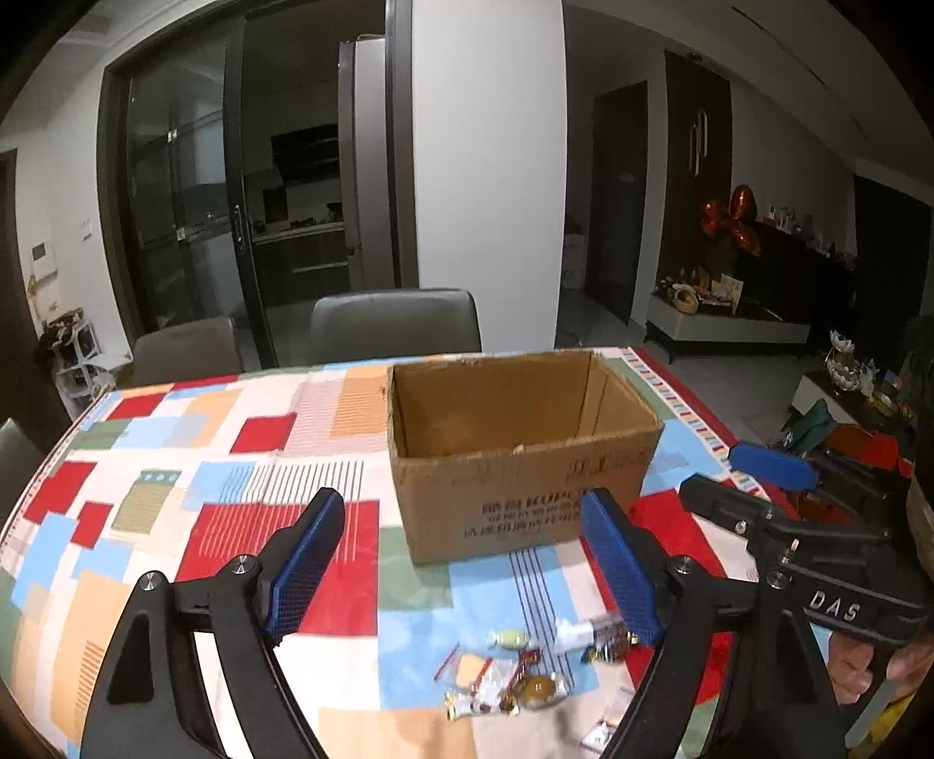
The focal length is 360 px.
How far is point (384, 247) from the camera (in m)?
1.391
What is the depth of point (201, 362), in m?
0.682
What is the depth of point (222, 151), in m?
0.997
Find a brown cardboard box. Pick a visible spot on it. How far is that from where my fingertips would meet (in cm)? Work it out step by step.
Where the fingertips would meet: at (462, 490), depth ≈ 13.1 cm
Brown cardboard box: at (462, 491), depth ≈ 27.0 cm
Forward = object depth - fingertip depth = 27.0 - 13.1 = 13.9 cm
Right of the fingertips ≈ 0.0 cm
Down from the fingertips ≈ 3.8 cm
Straight-line distance = sqrt(forward^2 + right^2 + down^2) = sqrt(13.9^2 + 0.0^2 + 3.8^2) = 14.4 cm
